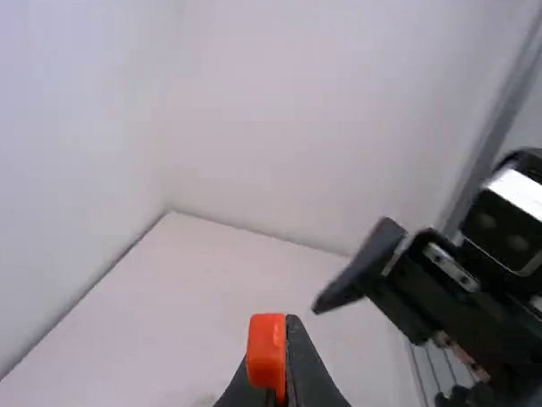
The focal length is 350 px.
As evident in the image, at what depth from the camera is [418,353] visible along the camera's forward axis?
0.69 meters

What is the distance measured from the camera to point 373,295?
0.824 feet

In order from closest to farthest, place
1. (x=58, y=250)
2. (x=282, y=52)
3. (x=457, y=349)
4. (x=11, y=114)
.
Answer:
(x=457, y=349) < (x=11, y=114) < (x=58, y=250) < (x=282, y=52)

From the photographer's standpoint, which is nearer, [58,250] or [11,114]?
[11,114]

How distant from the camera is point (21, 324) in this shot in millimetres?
555

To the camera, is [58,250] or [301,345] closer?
[301,345]

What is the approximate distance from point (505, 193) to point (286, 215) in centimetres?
85.9

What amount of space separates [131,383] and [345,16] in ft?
2.81

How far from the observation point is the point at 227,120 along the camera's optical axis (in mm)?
944

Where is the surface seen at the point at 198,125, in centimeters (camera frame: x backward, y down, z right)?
(-96.1, -21.4, -20.0)

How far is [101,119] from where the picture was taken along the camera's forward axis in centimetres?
65.3

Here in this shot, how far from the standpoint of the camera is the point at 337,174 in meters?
0.95

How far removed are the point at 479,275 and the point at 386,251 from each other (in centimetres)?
6.2

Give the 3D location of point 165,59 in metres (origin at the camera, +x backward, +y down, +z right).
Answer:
(-0.849, -0.349, -0.256)

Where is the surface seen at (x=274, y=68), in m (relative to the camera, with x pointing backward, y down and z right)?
(-0.872, -0.338, 0.009)

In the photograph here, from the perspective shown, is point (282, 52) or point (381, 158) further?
point (381, 158)

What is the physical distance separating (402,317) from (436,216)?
31.89 inches

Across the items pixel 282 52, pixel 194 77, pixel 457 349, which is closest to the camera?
pixel 457 349

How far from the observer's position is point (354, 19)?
0.80 metres

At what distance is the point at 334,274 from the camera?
93.4 centimetres

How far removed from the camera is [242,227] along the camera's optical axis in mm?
1065

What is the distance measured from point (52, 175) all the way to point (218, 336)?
15.87 inches

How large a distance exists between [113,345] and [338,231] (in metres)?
0.65
